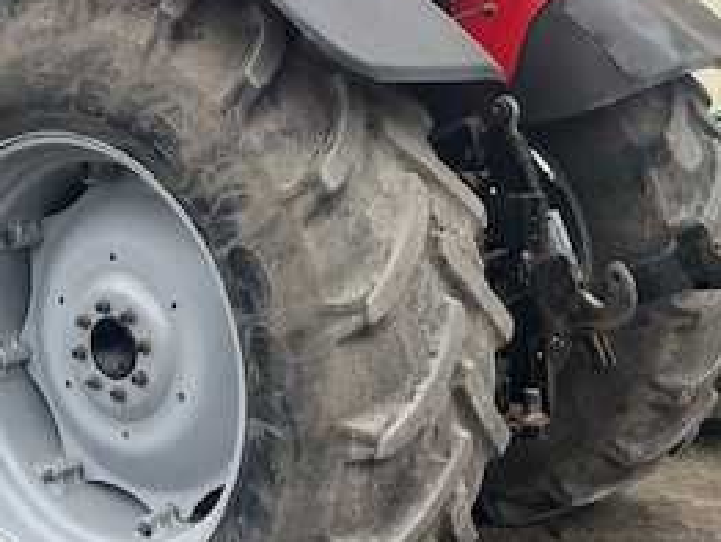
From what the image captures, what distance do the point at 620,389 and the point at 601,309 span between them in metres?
0.78

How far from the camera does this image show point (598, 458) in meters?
3.62

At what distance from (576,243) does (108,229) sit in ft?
3.85

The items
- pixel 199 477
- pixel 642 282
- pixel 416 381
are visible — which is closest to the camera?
pixel 416 381

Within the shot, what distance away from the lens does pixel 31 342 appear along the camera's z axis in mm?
3032

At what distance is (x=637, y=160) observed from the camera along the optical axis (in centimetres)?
342

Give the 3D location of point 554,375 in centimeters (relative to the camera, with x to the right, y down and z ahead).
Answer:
(45, 24, 334)

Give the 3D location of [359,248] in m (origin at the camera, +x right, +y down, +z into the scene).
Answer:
(0.00, -0.04, 2.32)

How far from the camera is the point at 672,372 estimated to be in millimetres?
3567

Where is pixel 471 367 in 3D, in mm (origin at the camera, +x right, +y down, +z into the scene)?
(182, 159, 2358)

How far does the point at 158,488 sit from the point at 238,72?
3.23ft

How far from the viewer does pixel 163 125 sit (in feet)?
7.92

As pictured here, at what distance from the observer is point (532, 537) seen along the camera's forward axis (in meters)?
3.82

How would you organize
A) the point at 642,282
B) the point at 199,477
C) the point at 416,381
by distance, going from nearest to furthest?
the point at 416,381
the point at 199,477
the point at 642,282

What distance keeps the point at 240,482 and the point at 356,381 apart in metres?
0.31

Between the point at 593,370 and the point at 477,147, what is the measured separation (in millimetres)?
833

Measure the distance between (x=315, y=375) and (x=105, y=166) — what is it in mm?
819

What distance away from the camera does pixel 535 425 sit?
120 inches

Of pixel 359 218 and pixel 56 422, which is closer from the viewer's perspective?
pixel 359 218

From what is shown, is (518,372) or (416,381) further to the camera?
(518,372)

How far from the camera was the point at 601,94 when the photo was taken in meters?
3.25

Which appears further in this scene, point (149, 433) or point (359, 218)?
point (149, 433)

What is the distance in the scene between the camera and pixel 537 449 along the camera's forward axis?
12.1ft
